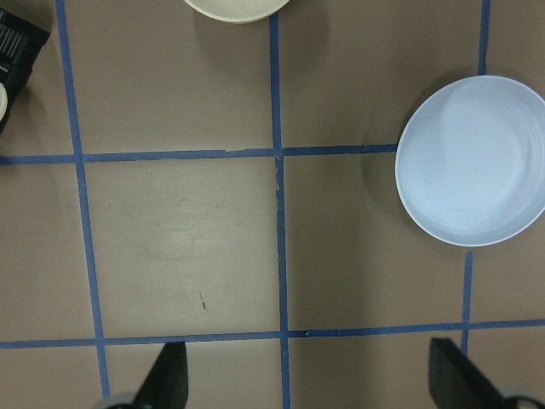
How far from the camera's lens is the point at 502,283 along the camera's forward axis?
0.517 meters

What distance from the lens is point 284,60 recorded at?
460mm

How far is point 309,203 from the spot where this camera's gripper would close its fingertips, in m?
0.338

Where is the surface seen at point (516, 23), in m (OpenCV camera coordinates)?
(0.282, -0.214, 0.459)

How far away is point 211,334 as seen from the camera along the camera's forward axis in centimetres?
52.0

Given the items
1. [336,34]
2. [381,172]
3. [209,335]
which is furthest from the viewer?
[209,335]

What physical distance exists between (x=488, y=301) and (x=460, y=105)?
0.258 m

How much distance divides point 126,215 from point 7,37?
23.1 cm

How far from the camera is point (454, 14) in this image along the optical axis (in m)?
0.455

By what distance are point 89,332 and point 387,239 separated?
40.3 centimetres

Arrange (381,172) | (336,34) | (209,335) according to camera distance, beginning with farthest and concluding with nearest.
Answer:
(209,335) > (381,172) > (336,34)

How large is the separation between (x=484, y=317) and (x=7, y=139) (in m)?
0.641

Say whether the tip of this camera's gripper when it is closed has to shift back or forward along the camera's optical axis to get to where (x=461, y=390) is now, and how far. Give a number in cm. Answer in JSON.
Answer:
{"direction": "back", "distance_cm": 4.0}

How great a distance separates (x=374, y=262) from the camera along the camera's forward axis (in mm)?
507

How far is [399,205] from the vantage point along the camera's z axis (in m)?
0.495

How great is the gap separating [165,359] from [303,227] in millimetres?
374

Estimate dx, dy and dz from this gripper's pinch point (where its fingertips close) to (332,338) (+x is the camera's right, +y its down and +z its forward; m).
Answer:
(0.064, 0.119, 0.364)

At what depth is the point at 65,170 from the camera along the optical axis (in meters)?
0.477

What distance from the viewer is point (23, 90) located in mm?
458

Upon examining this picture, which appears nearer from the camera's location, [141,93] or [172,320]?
[141,93]

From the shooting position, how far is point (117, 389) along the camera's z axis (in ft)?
1.741

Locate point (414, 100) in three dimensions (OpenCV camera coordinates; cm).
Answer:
(16.7, -12.6, 47.2)

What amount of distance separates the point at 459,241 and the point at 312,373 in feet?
0.844

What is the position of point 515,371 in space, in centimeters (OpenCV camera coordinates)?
(33.1, 22.8, 54.1)

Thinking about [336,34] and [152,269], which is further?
[152,269]

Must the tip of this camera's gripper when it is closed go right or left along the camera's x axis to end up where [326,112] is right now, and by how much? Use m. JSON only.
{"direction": "right", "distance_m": 0.049}

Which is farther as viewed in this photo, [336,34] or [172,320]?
[172,320]
